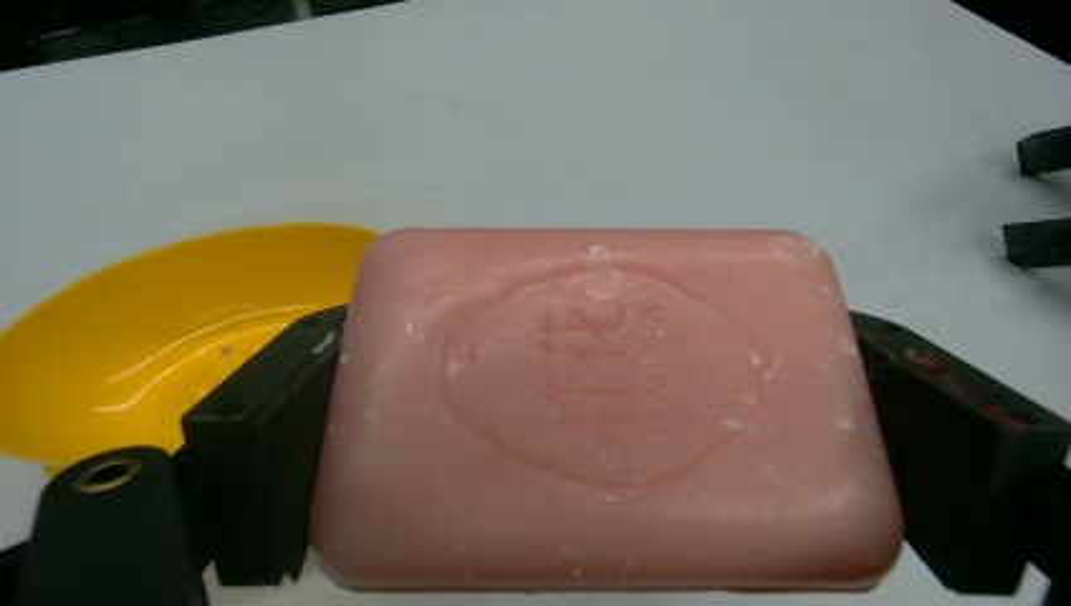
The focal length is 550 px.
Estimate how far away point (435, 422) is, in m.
0.07
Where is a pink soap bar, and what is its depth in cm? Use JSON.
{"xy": [604, 433], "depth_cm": 7.1}
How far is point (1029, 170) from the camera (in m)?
0.31
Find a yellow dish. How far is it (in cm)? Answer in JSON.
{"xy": [135, 339], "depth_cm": 17.7}
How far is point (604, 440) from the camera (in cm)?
7.1
